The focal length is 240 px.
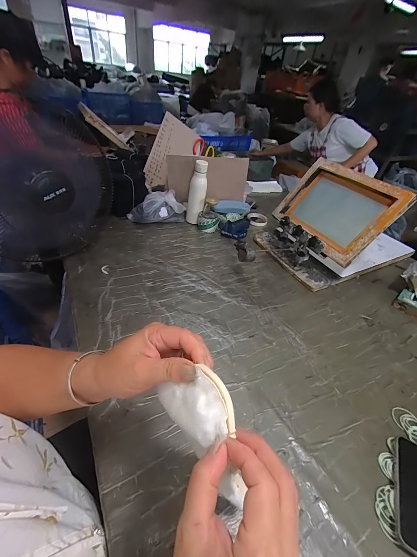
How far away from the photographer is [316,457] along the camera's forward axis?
1.374ft

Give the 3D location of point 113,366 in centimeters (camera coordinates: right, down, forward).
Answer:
(-9.6, 8.8, 24.7)

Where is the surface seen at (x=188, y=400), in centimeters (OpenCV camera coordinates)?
(-1.7, 10.2, 20.7)

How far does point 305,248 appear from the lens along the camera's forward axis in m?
0.79

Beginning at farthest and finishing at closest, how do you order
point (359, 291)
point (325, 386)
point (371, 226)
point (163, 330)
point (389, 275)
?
1. point (389, 275)
2. point (359, 291)
3. point (371, 226)
4. point (325, 386)
5. point (163, 330)

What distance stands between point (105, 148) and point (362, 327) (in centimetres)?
166.9

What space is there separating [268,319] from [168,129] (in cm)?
91.4

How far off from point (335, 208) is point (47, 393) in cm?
94.1

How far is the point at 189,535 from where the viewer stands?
6.15 inches

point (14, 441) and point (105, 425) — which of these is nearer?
point (14, 441)

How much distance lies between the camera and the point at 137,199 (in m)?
1.08

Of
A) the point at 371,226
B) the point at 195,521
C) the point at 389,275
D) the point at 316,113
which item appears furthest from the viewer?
the point at 316,113

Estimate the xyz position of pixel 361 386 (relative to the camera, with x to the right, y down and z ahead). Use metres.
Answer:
(0.330, 0.233, 0.529)

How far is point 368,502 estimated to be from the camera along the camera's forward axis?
37.6 centimetres

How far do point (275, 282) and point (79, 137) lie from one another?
1526mm

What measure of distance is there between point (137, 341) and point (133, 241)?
0.67 m

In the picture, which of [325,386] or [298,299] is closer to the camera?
[325,386]

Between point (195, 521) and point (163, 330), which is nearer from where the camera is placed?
point (195, 521)

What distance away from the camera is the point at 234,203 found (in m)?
1.01

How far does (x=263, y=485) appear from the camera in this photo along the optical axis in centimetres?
15.8

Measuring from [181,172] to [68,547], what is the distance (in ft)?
3.39

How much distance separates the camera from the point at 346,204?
84.4 centimetres

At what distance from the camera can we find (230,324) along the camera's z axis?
0.63 m
